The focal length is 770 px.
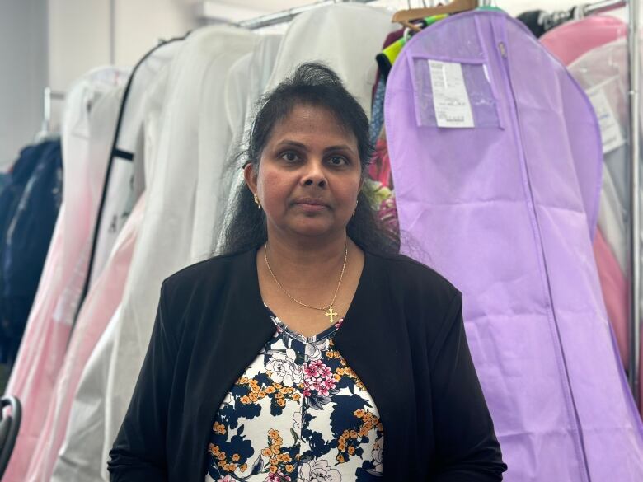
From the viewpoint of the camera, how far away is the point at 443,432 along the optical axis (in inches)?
44.8

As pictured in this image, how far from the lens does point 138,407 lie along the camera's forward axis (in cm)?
118

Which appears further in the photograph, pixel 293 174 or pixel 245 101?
pixel 245 101

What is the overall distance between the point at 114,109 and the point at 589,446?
1.82 metres

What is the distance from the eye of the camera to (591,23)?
6.64 feet

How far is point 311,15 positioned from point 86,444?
114cm

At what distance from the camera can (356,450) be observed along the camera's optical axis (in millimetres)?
1104

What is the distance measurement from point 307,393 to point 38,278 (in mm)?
2038

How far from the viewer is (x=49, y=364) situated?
241 centimetres

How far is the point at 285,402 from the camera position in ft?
3.63

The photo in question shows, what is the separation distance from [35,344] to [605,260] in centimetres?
172

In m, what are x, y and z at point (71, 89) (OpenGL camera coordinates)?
(-0.88, 0.53, -2.70)

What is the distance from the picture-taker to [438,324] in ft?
3.81

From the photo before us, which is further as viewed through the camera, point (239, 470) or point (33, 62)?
point (33, 62)

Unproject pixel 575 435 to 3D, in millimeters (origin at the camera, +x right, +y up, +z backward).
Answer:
(484, -370, -1462)

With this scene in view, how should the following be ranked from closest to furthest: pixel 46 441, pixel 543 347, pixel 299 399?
pixel 299 399 → pixel 543 347 → pixel 46 441

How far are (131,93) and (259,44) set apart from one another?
69cm

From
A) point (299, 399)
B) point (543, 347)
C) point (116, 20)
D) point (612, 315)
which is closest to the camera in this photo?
point (299, 399)

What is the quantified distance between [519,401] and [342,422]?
48 cm

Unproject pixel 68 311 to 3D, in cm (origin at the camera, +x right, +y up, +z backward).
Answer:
(-78, -22, -236)

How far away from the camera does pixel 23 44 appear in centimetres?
394

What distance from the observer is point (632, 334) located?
1791 millimetres

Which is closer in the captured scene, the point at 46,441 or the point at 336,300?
the point at 336,300
